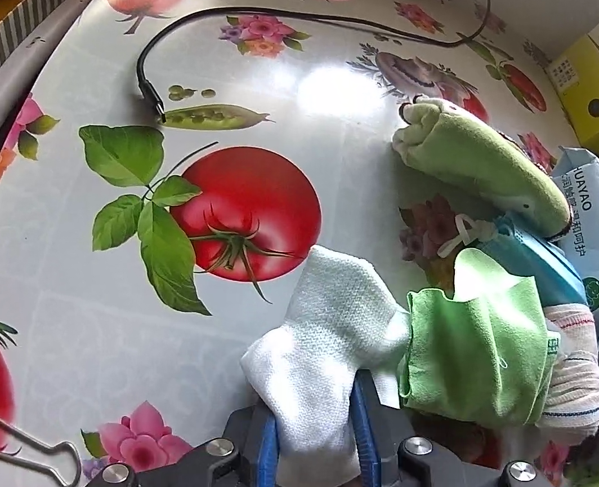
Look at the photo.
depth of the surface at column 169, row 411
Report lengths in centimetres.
approx. 11.7 cm

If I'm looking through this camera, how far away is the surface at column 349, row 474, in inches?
approx. 4.0 in

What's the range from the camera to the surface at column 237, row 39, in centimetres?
approx. 19.5 cm

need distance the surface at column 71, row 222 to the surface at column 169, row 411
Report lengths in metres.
approx. 0.093 m

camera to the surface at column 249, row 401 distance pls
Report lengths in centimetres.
approx. 12.7 cm

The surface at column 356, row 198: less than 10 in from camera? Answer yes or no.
yes

